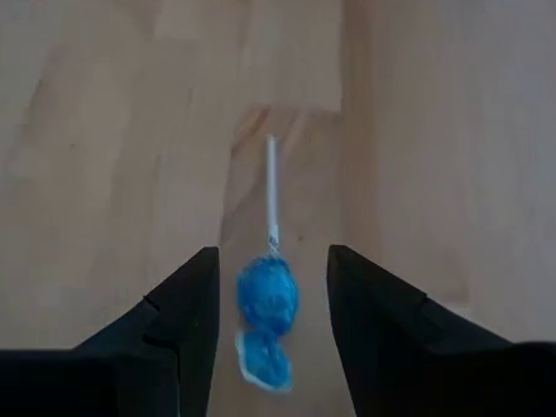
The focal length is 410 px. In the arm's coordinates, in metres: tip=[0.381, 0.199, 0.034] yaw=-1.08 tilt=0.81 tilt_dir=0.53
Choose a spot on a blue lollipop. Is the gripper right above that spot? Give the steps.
Blue lollipop: pixel (267, 286)
Going straight down, the gripper lands at: (261, 284)
Gap right in the image ≈ 0.002 m
Gap up in the image ≈ 0.000 m
Image right, in the arm's axes = (cos(yaw), sin(yaw)) = (cos(-1.08), sin(-1.08)) = (0.471, -0.882)
Image up, in the arm's axes = (-sin(yaw), cos(yaw)) = (0.882, 0.471)
Move = gap right * image right + gap up * image up = 0.002 * (0.471, -0.882) + 0.000 * (0.882, 0.471) = (0.001, -0.002) m
Target = tip + move = (0.381, 0.199) + (0.001, -0.002) = (0.382, 0.197) m
Length of the move = sqrt(0.001^2 + (-0.002)^2) = 0.002 m
Lined up (within 0.02 m)? 0.002 < 0.02, so yes
